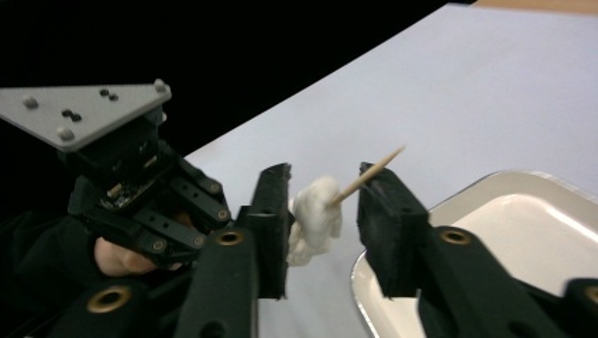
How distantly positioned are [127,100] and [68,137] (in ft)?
0.114

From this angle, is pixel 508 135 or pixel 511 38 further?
pixel 511 38

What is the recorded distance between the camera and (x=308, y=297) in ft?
0.751

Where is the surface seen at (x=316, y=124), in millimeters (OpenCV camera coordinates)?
(24, -58, 403)

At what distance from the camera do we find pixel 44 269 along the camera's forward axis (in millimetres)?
252

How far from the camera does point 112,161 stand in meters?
0.164

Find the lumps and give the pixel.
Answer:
(315, 214)

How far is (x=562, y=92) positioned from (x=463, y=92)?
81 mm

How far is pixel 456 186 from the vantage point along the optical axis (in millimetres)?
244

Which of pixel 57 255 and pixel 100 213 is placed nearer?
pixel 100 213

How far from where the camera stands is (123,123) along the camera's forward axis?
161mm

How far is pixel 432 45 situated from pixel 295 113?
0.214m

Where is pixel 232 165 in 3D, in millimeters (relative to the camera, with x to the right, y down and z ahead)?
(-90, -4, 419)

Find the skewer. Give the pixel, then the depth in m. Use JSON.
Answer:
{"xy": [370, 172], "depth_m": 0.093}

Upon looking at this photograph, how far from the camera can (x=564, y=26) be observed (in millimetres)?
333

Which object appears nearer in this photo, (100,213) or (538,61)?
(100,213)

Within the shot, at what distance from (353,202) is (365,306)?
101mm

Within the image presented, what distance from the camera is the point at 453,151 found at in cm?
27.2

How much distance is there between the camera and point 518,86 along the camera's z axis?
0.296 m
